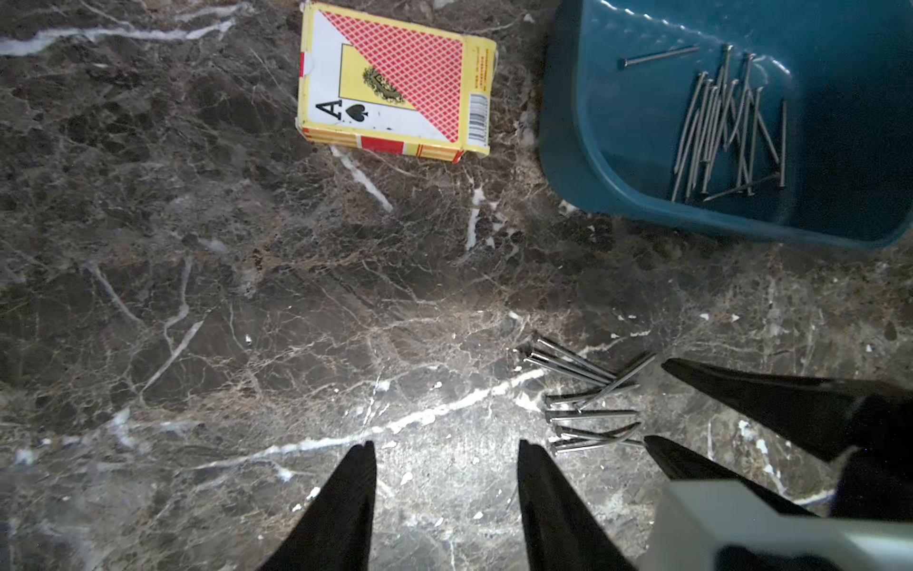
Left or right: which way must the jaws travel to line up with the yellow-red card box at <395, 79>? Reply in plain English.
From the hand's current position, the yellow-red card box at <395, 79> is to the left.
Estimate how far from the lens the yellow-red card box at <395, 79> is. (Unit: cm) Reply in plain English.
The yellow-red card box at <395, 79> sits 18.2 centimeters from the camera.
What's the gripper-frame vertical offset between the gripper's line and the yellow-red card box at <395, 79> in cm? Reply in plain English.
From the hand camera's perspective, the yellow-red card box at <395, 79> is offset from the gripper centerline by 10.0 centimeters up.
